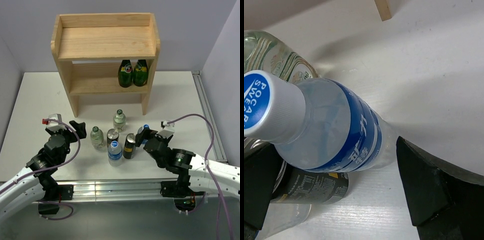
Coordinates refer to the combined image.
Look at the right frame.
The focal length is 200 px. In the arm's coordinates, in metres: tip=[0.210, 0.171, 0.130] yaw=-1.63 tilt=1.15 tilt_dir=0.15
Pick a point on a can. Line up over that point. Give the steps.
Can: pixel (307, 185)
Going straight down, the gripper lands at: (339, 143)
Gap right in the image ≈ -0.039 m
Gap up in the image ≈ -0.033 m
Image right, in the arm's axes = (cos(yaw), sin(yaw)) = (cos(-1.63), sin(-1.63)) = (-0.059, -0.998)
Image up, in the arm's axes = (-sin(yaw), cos(yaw)) = (0.998, -0.059)
Move = gap right × image right + gap up × image up = -0.039 × (-0.059, -0.998) + (-0.033) × (0.998, -0.059) = (-0.031, 0.041) m
New position = tip + move = (0.210, 0.171) + (-0.031, 0.041) = (0.179, 0.212) m
Distance to move = √((-0.031)² + 0.041²) = 0.051 m
Lined up to begin with (within 0.02 m)? 0.051 ≥ 0.02, so no
